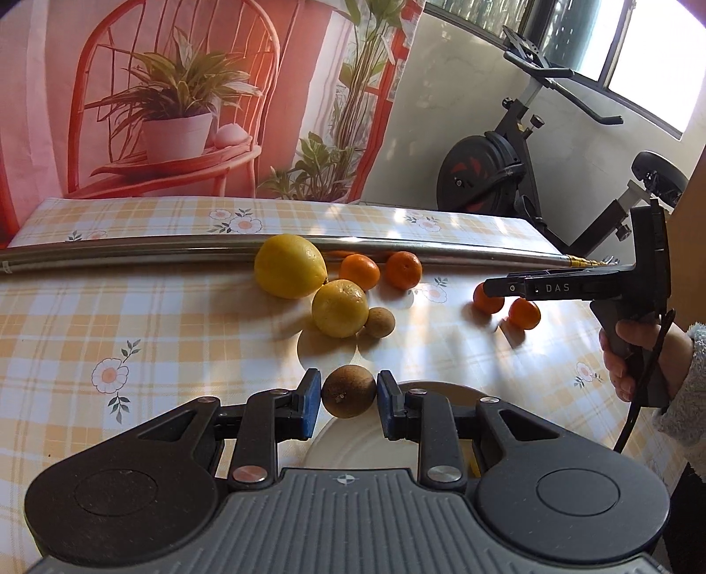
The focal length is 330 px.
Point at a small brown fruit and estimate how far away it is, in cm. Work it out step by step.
Position in the image: (381, 321)
Endpoints: (376, 338), (385, 308)
Size in the image = sqrt((385 - 376)**2 + (338 - 308)**2) = 31 px
Actual size ~ 2.6 cm
Depth = focal length * actual size / size in the image = 330 * 2.6 / 31 = 27.7 cm
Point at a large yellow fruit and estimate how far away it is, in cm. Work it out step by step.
Position in the image: (290, 268)
Endpoints: (254, 266), (325, 266)
Size in the image = 325 - 254 = 71 px
Actual size ~ 6.0 cm
Depth = focal length * actual size / size in the image = 330 * 6.0 / 71 = 27.9 cm
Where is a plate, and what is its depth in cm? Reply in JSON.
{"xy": [349, 443], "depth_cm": 19.5}
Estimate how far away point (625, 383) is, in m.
0.208
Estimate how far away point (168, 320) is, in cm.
24.2
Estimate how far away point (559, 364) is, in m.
0.319
